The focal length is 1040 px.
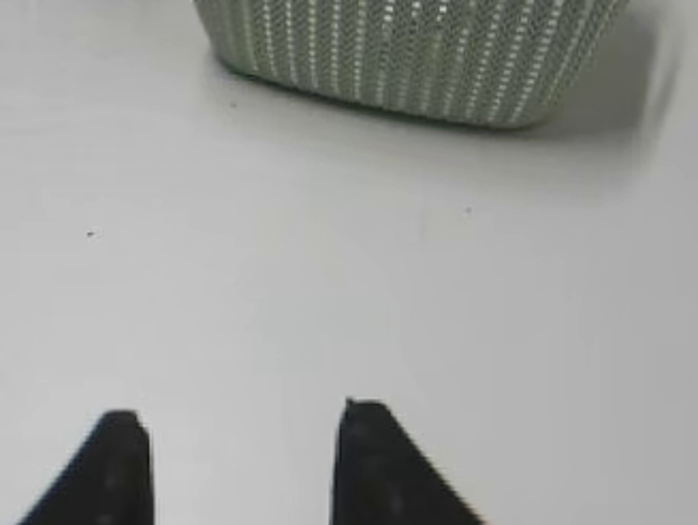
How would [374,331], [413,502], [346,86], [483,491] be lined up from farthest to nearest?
[346,86], [374,331], [483,491], [413,502]

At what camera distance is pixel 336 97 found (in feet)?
1.595

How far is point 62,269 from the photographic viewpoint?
42.1 centimetres

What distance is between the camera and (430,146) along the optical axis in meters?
0.481

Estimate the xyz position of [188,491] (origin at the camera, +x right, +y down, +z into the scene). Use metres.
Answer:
(-0.056, 0.081, 0.364)

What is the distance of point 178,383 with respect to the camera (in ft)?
1.285

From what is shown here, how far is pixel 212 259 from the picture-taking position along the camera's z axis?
43.1 centimetres

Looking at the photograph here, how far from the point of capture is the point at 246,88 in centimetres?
49.8

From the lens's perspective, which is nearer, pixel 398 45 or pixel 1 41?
pixel 398 45

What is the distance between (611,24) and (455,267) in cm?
11.9

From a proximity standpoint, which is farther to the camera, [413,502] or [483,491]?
[483,491]

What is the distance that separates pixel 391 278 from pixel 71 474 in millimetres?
337

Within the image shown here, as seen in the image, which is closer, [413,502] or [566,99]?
[413,502]

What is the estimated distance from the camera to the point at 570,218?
0.459m

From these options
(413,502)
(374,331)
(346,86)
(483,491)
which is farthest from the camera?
(346,86)

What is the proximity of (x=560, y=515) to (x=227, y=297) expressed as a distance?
0.491 ft

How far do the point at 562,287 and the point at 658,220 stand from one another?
0.196 feet

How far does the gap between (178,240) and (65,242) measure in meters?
0.047

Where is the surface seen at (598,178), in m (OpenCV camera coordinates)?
(0.109, -0.037, 0.475)

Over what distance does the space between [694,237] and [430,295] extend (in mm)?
118

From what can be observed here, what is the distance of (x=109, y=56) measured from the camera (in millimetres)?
506

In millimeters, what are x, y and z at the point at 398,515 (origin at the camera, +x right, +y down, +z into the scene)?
(4, 22, 93)

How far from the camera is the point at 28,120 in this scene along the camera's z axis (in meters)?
0.474
